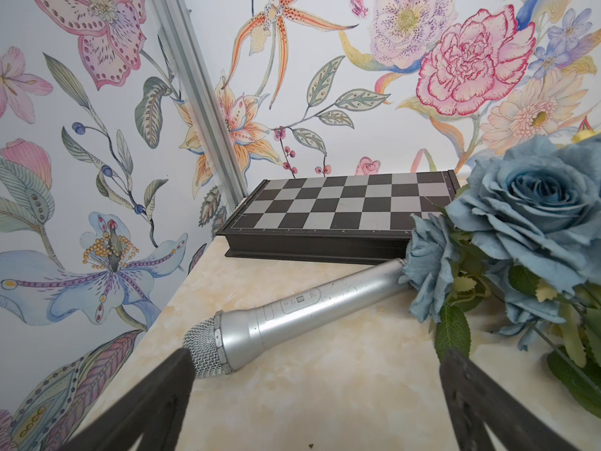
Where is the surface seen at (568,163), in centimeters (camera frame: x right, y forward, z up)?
(15.2, 13.1, 3.3)

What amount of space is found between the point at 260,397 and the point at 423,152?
0.430 metres

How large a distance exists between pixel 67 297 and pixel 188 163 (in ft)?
0.803

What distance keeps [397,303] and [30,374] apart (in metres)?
0.351

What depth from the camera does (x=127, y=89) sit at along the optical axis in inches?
14.06

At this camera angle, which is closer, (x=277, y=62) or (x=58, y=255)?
(x=58, y=255)

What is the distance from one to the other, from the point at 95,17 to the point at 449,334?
1.645 feet

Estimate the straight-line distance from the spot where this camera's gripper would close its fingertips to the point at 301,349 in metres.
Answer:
0.149

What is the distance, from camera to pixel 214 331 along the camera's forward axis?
213 mm

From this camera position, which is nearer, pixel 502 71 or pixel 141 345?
pixel 141 345

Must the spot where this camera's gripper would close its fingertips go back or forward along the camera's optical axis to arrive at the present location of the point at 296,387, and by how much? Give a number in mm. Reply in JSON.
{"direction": "forward", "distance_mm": 112}

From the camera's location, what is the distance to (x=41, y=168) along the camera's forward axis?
0.887 feet

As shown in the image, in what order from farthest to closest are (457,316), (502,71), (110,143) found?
1. (502,71)
2. (110,143)
3. (457,316)

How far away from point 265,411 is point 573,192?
23.9cm

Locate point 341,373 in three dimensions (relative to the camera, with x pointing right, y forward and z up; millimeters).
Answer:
(34, 208, -113)

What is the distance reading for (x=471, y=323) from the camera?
0.698ft

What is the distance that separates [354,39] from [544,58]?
0.275 metres

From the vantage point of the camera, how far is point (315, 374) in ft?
0.697

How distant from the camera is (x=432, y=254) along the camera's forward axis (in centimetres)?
19.6

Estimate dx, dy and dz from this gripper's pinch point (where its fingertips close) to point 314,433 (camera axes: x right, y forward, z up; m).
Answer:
(0.004, 0.085, -0.088)

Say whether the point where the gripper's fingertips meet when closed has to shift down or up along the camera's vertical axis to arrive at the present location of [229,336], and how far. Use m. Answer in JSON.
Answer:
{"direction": "down", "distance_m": 0.036}

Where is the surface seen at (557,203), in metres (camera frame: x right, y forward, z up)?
(0.134, 0.123, 0.011)

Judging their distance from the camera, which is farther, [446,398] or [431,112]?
[431,112]

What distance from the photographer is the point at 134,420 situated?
71mm

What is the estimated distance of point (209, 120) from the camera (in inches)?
18.69

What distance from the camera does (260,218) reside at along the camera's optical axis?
1.185 ft

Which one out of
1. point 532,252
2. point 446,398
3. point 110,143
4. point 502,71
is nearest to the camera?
point 446,398
